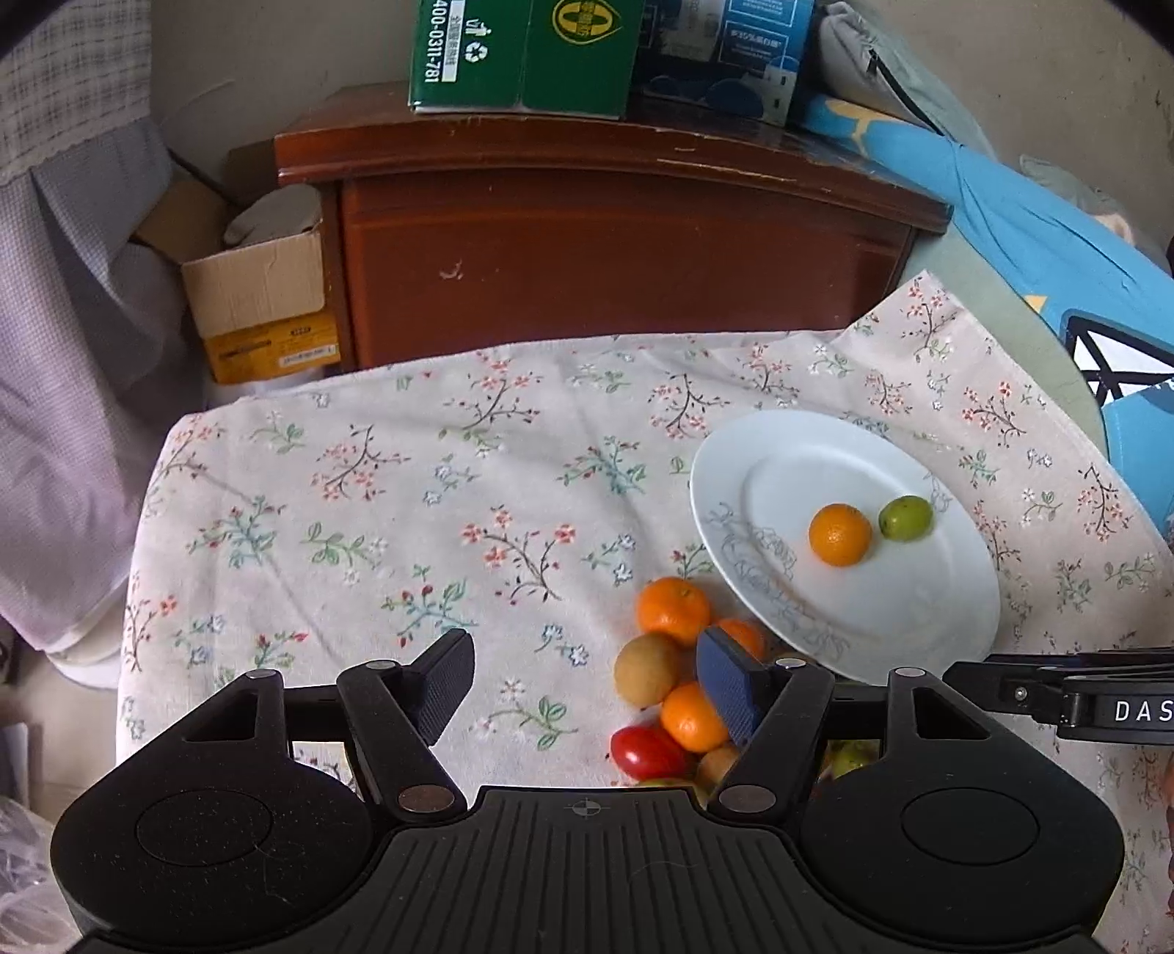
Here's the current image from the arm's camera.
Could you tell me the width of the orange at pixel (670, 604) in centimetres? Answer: 3.2 cm
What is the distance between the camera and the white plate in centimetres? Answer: 26.2 cm
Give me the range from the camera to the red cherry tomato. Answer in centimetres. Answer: 18.8 cm
